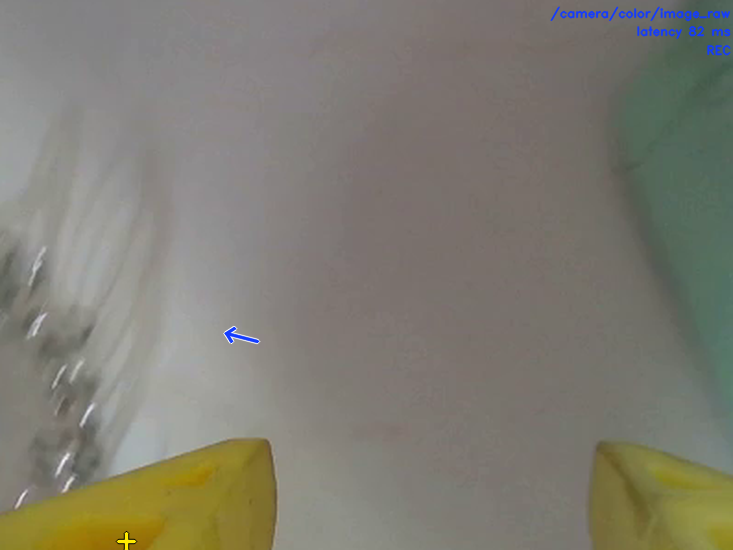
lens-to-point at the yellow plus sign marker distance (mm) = 77
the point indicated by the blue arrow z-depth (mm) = 268
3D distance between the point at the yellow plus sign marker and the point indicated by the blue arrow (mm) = 193
